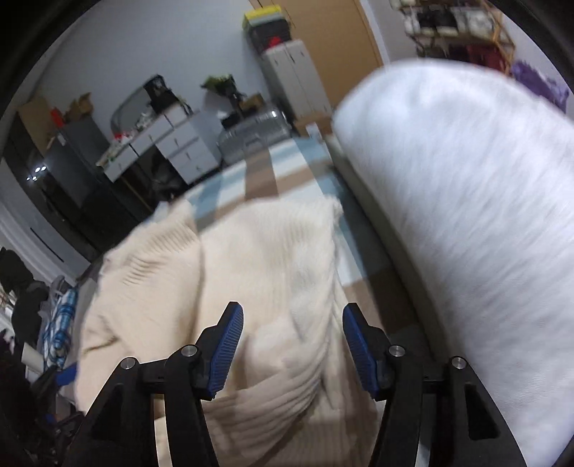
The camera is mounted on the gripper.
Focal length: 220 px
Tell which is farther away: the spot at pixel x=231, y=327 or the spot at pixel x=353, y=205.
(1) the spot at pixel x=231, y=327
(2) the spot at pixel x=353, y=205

2

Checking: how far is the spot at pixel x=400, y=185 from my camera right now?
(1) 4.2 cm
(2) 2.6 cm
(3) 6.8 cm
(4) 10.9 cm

4

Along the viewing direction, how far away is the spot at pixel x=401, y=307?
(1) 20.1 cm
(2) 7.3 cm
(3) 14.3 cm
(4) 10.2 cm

3

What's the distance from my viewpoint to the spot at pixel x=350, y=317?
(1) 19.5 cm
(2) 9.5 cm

2

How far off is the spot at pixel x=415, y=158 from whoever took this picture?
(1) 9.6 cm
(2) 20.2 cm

1

